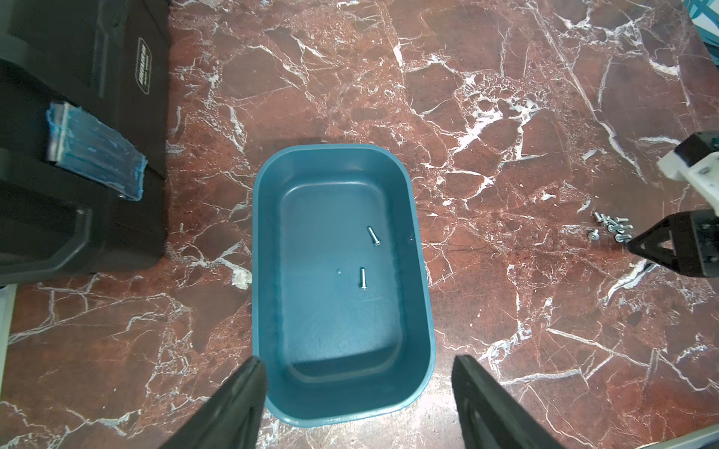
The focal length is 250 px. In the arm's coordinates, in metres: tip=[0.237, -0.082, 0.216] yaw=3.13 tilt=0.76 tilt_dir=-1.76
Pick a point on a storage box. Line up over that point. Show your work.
Storage box: at (342, 411)
Spot straight below the gripper: (329, 322)
Error right in the image ≈ 0.010 m
Error up in the image ≈ -0.064 m
Image right, in the arm's axes = (cos(yaw), sin(yaw)) = (cos(3.13), sin(3.13)) = (-1.000, 0.012)
Image up, in the arm's axes = (-sin(yaw), cos(yaw)) = (-0.012, -1.000)
Move = error right * image right + error up * image up = 0.010 * (-1.000, 0.012) + (-0.064) * (-0.012, -1.000) = (-0.009, 0.064) m
New position = tip + move = (0.237, -0.082) + (-0.009, 0.064) = (0.228, -0.018) m
Distance to move = sqrt((-0.009)^2 + 0.064^2) = 0.065 m
Lined up already (within 0.02 m)? 0.065 >= 0.02, so no
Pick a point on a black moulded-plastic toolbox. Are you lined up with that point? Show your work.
Black moulded-plastic toolbox: at (78, 217)
Spot straight below the gripper: (329, 322)
Error right in the image ≈ -0.187 m
Error up in the image ≈ 0.077 m
Image right, in the arm's axes = (cos(yaw), sin(yaw)) = (cos(3.13), sin(3.13)) = (-1.000, 0.012)
Image up, in the arm's axes = (-sin(yaw), cos(yaw)) = (-0.012, -1.000)
Move = error right * image right + error up * image up = -0.187 * (-1.000, 0.012) + 0.077 * (-0.012, -1.000) = (0.186, -0.079) m
New position = tip + move = (0.237, -0.082) + (0.186, -0.079) = (0.423, -0.161) m
Distance to move = sqrt(0.186^2 + (-0.079)^2) = 0.202 m
Lined up (within 0.02 m)? 0.202 >= 0.02, so no
